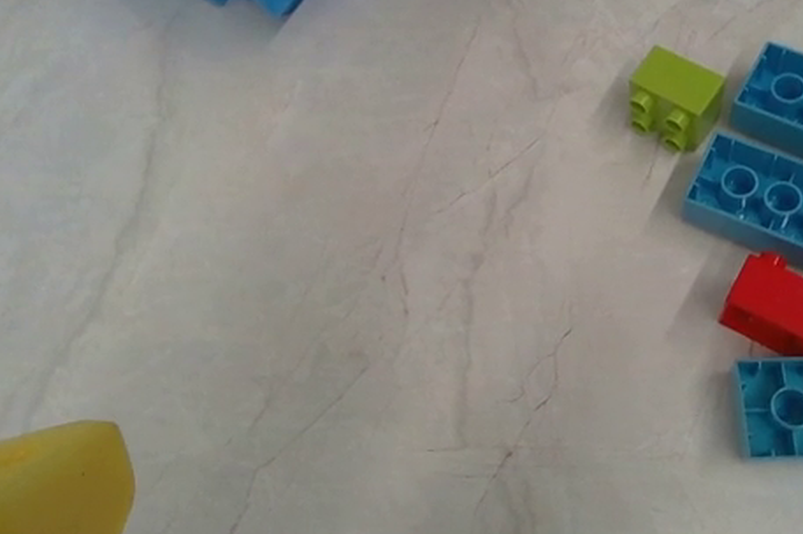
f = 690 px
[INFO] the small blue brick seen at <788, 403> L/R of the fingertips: right
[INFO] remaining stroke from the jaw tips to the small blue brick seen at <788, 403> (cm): 10.6
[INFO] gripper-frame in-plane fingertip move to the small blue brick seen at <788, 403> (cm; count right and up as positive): [10.5, -8.8]
